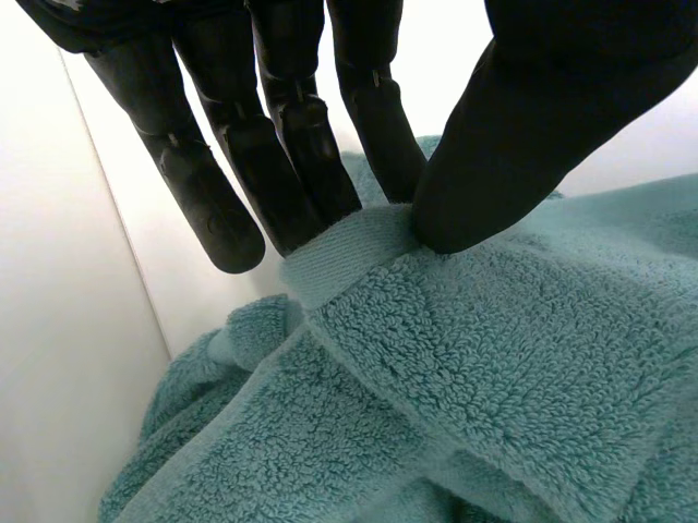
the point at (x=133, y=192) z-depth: 315 mm
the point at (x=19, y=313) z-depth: 245 mm
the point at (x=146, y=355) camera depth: 272 mm
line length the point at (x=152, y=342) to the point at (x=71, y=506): 96 mm
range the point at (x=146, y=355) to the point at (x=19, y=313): 73 mm
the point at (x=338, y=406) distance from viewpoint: 132 mm
